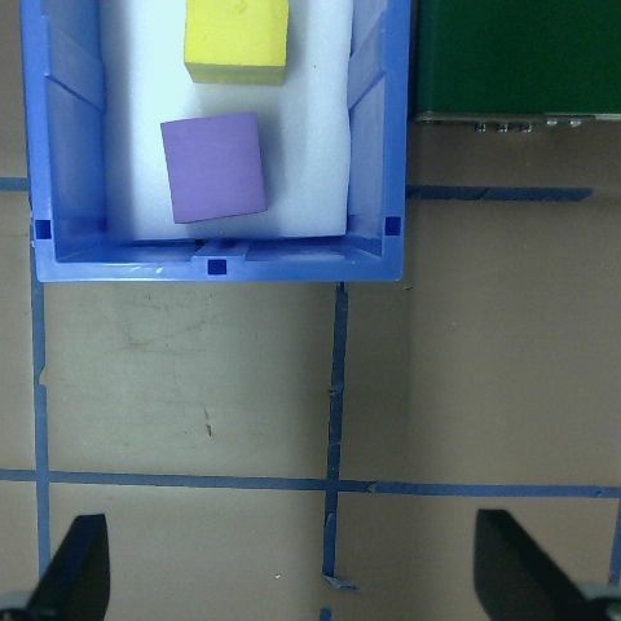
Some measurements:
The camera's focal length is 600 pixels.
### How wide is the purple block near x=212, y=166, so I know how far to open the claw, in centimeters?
5.7 centimeters.

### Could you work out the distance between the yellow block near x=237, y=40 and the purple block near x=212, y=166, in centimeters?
7.3 centimeters.

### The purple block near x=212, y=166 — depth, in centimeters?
36.4 centimeters.

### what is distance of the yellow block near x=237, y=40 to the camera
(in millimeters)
350 millimeters.

